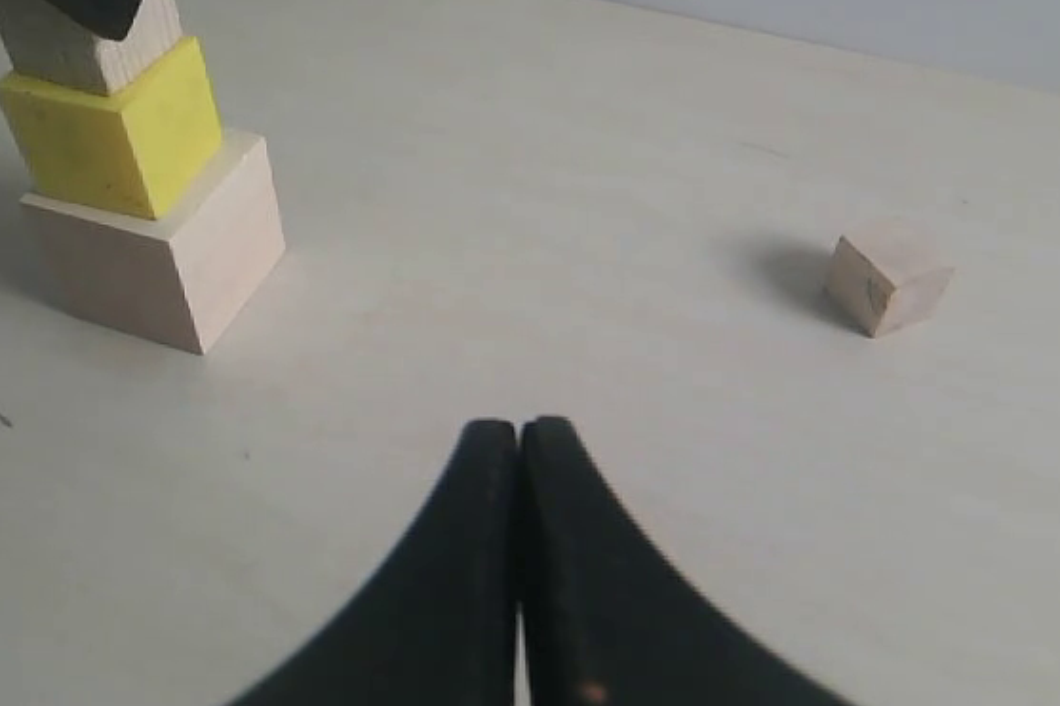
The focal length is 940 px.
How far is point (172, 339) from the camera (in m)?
0.46
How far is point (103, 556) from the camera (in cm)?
38.7
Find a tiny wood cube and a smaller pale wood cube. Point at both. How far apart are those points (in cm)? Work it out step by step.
Tiny wood cube: pixel (50, 50), depth ≈ 37.6 cm
Smaller pale wood cube: pixel (887, 278), depth ≈ 45.7 cm
Offset across the image ≈ 37.8 cm
Depth offset = 45.7 - 37.6 = 8.1 cm
Distance = √(offset across the image² + depth offset²) = √(37.8² + 8.1²) = 38.7 cm
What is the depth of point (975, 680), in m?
0.36
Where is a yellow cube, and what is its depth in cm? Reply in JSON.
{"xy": [122, 151], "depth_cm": 39.2}
